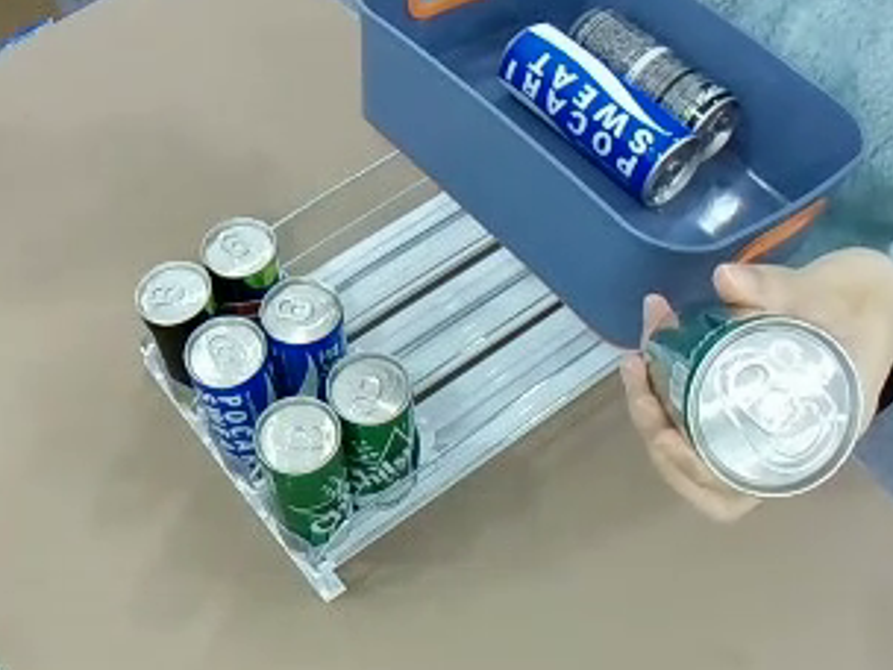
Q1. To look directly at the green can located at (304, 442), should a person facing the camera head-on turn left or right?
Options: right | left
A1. right

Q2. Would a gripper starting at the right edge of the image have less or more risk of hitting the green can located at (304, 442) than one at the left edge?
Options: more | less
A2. less

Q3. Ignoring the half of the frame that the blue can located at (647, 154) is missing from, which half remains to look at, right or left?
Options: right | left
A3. right

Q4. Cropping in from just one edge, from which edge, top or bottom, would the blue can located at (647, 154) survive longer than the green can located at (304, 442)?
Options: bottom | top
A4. bottom

